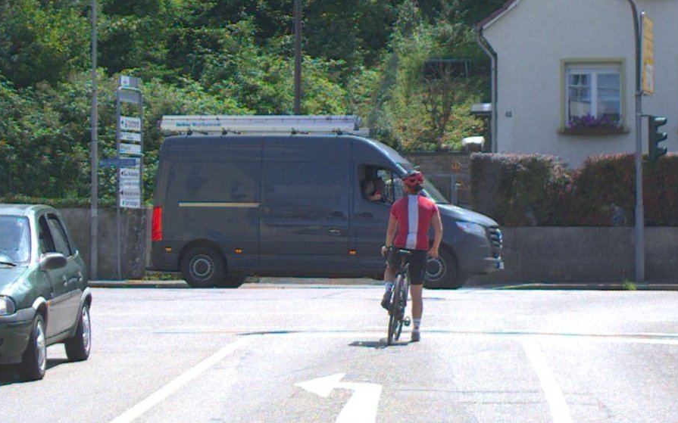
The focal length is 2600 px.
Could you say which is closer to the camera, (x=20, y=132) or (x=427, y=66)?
(x=20, y=132)

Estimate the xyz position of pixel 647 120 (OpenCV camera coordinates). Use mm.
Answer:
(6562, -1922, 55794)

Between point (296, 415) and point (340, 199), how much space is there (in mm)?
26083

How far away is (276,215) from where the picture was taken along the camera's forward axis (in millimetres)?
43626

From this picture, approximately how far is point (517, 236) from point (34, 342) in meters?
30.9

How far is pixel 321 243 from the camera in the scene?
43.4 m

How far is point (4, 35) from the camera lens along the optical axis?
57.7m

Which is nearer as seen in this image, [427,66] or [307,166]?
[307,166]

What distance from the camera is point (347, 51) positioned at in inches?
2936

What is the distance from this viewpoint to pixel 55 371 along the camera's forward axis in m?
20.8

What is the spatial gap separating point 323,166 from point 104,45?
15781mm

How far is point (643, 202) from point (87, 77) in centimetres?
1384

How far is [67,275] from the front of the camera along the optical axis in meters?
21.2

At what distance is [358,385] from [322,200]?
23462 millimetres

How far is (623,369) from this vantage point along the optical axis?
22.6 metres

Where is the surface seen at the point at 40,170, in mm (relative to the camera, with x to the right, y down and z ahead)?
(-6271, -855, 54341)

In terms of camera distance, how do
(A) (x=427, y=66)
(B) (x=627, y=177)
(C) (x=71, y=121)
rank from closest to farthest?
(B) (x=627, y=177), (C) (x=71, y=121), (A) (x=427, y=66)

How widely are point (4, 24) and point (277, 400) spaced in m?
40.1

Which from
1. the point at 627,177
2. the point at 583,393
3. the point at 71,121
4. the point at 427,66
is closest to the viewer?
the point at 583,393

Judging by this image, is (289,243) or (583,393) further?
(289,243)

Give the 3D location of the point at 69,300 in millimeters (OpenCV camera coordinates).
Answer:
(-2170, 712, 20817)

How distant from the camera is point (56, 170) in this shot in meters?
54.2

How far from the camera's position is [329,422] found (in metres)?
17.1
